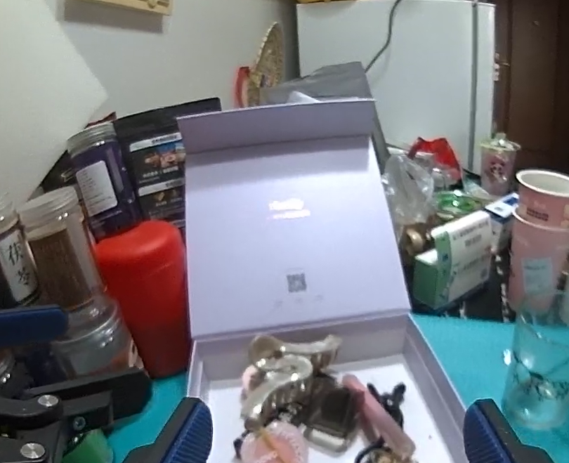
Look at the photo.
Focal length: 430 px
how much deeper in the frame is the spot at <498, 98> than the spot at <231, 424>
roughly 3045 mm
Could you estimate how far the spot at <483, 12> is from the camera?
roughly 891 mm
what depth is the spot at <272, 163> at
roughly 496 mm
